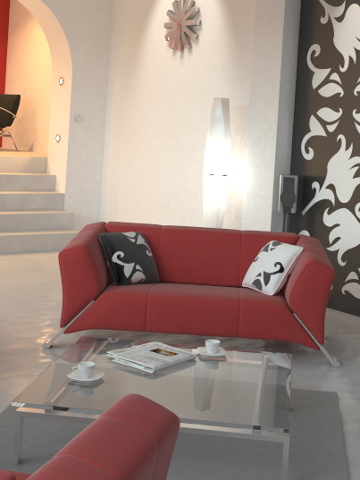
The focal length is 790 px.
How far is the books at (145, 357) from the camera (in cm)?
402.0
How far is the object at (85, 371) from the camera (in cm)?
365.9
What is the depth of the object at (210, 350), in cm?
418.1
